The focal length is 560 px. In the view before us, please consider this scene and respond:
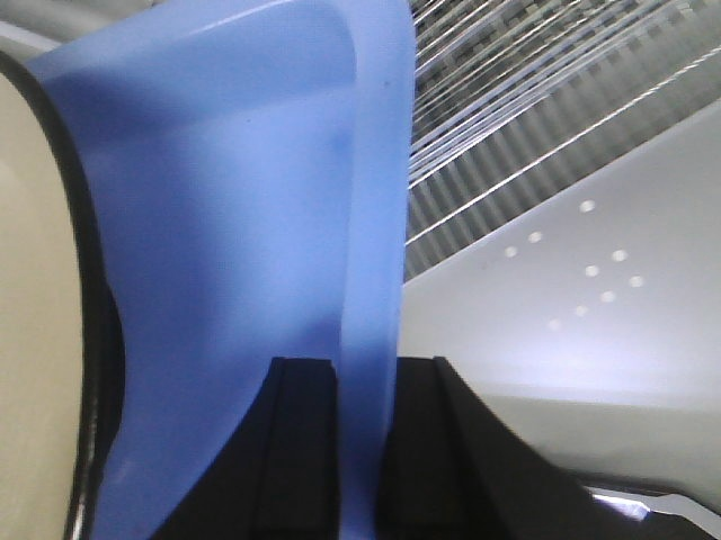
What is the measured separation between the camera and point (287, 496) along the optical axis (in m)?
0.070

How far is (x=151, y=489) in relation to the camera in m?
0.155

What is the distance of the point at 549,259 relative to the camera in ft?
3.572

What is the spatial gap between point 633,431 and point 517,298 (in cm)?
30.6

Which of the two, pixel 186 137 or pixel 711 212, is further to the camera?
pixel 711 212

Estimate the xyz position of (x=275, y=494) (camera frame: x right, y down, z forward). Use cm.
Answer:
(-1.0, 3.0, 7.0)

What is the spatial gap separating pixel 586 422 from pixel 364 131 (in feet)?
3.510

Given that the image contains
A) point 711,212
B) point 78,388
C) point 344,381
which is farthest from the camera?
point 711,212

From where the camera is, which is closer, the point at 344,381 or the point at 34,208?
the point at 344,381

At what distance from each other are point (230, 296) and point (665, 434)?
1026 mm

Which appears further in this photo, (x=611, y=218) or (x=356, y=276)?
(x=611, y=218)

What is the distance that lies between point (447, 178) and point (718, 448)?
0.664 meters

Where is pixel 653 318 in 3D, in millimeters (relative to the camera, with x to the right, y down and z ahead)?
(521, 116, 995)

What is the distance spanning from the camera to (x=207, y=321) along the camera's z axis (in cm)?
17.3

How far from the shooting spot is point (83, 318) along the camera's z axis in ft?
0.346

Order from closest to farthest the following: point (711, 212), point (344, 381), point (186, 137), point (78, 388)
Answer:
point (344, 381) < point (78, 388) < point (186, 137) < point (711, 212)

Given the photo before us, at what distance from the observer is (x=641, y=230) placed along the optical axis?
1.012 metres

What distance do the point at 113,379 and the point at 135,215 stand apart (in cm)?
5.2

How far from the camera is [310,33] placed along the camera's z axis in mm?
139

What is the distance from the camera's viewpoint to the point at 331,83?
0.508ft

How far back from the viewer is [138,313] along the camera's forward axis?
17.5cm

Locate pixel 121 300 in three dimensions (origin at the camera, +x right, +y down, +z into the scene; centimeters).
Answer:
(-7.3, 1.5, 17.3)

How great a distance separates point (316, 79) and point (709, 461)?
3.471ft
